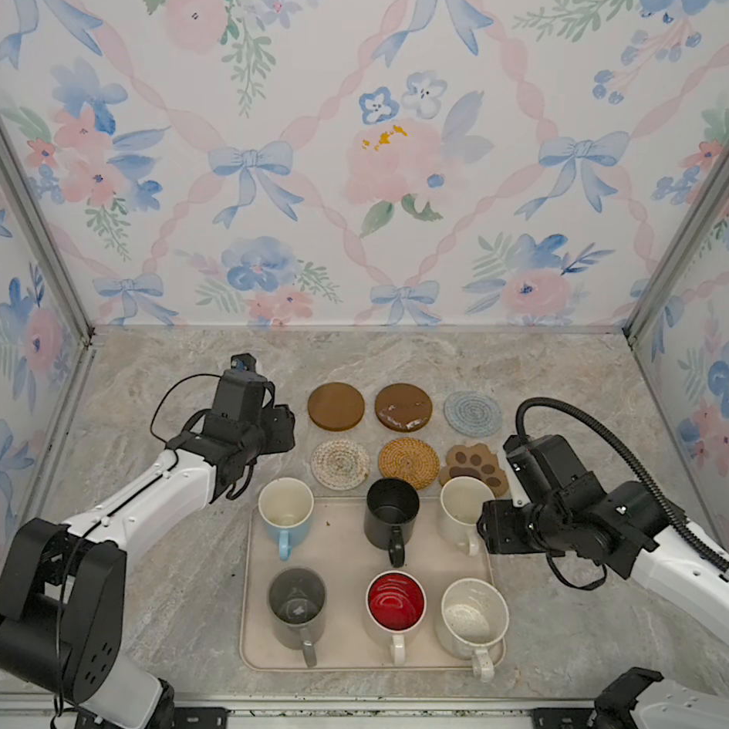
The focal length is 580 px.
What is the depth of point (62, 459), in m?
1.040
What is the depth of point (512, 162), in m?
0.980
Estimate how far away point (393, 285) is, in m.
1.189
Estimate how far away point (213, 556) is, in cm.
91.8
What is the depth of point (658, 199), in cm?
102.8
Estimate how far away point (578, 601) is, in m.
0.875
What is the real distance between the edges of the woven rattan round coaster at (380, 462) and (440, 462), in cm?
10.6
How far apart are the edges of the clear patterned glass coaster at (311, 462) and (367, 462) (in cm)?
9.9
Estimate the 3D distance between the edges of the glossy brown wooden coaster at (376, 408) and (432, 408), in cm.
10.8
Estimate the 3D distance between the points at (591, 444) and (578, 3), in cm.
70.0
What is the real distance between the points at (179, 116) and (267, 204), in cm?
20.4
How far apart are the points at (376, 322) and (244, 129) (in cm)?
48.7
